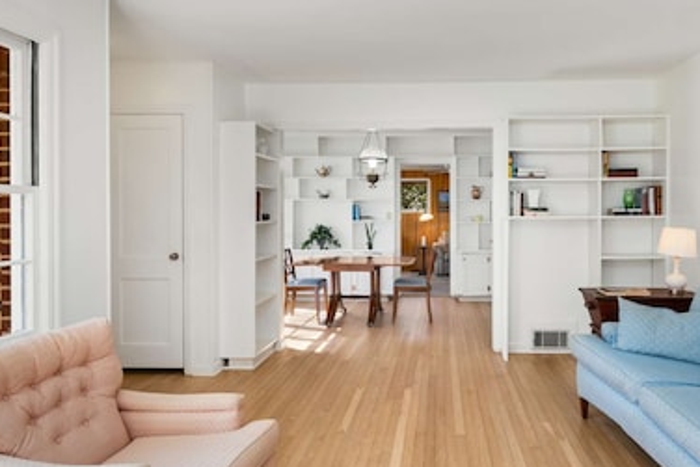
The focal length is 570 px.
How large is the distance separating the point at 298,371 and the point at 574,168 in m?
3.12

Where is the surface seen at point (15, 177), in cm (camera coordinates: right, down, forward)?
(-150, -26, 281)

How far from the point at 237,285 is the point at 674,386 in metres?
3.50

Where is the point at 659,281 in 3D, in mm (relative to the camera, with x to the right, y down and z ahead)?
(2888, 452, 5027)

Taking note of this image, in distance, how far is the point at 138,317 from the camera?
5.07 meters

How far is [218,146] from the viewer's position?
16.5 feet

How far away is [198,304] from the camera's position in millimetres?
5018

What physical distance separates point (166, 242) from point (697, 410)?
4.09m

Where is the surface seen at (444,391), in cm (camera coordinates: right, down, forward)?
(72, 118, 426)

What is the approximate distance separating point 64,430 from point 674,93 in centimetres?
489

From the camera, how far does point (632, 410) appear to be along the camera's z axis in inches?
112

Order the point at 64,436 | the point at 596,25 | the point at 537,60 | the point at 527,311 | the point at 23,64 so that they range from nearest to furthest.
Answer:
1. the point at 64,436
2. the point at 23,64
3. the point at 596,25
4. the point at 537,60
5. the point at 527,311

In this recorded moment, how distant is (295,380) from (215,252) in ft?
4.19

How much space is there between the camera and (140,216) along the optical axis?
5030 mm

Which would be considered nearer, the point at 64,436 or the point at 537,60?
the point at 64,436

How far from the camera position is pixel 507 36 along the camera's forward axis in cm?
385

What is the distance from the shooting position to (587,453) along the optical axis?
10.1 ft

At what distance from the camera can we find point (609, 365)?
123 inches

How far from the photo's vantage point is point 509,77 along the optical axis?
5079mm

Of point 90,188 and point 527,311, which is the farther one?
point 527,311

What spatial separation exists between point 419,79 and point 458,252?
4133 millimetres

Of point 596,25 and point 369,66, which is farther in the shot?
point 369,66

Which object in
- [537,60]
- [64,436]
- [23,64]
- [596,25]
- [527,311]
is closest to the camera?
[64,436]
